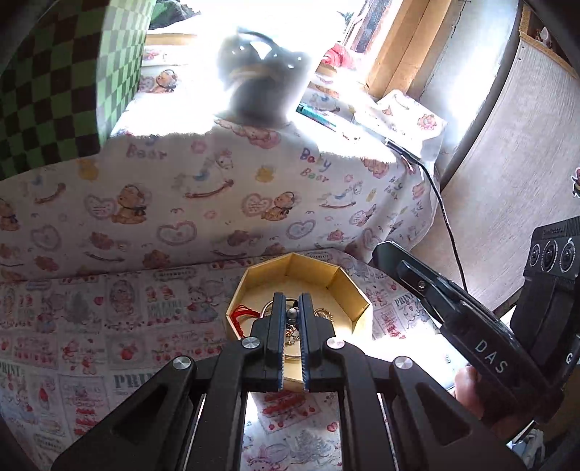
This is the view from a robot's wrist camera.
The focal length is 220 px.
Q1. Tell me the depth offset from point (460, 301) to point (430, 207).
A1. 20.6 centimeters

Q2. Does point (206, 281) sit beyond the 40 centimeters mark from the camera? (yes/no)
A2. No

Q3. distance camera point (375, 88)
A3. 28.9 centimeters

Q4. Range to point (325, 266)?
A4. 21.8 centimeters

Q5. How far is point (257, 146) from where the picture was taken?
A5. 14.2 centimeters

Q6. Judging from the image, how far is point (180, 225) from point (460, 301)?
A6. 19.7 centimeters

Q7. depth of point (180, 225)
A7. 16.8 centimeters

